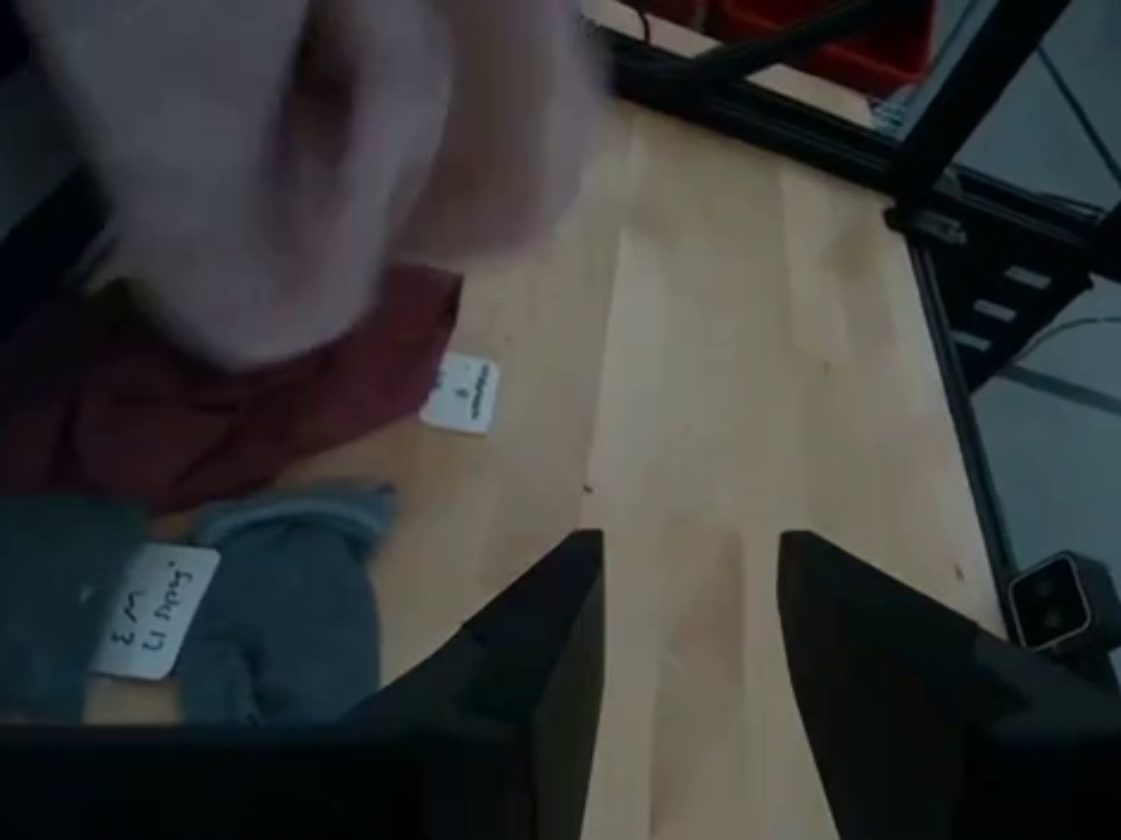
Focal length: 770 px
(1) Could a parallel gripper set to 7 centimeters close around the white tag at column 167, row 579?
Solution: Yes.
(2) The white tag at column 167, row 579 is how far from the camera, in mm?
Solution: 284 millimeters.
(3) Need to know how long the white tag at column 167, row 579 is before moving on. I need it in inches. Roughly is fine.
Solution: 2 inches.
